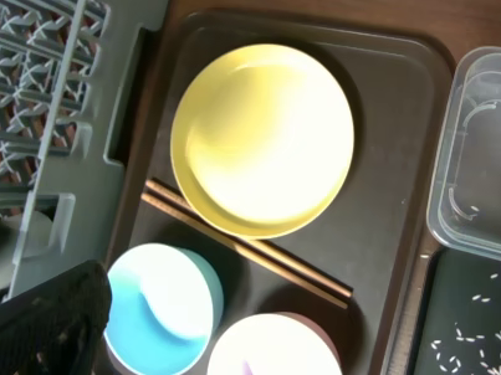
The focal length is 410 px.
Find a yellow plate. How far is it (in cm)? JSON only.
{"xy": [264, 124], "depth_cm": 40.2}
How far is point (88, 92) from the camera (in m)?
0.390
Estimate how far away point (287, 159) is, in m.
0.392
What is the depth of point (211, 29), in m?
0.434
